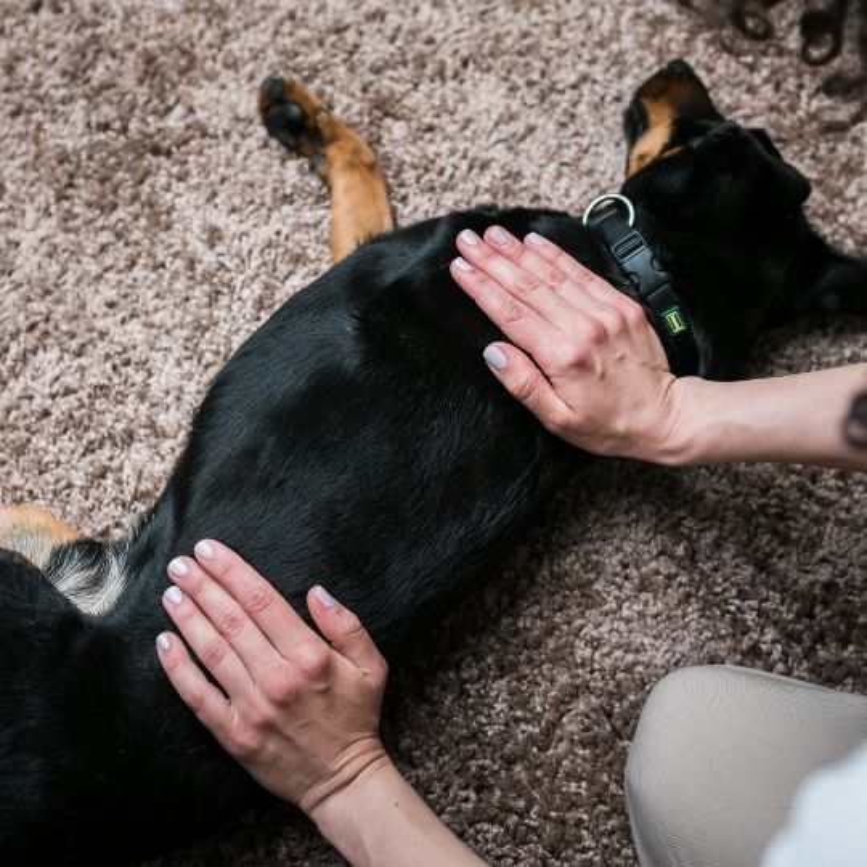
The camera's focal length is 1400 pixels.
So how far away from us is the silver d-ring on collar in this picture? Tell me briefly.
From the lens, the silver d-ring on collar is about 90 centimeters away.
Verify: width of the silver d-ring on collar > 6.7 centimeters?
No.
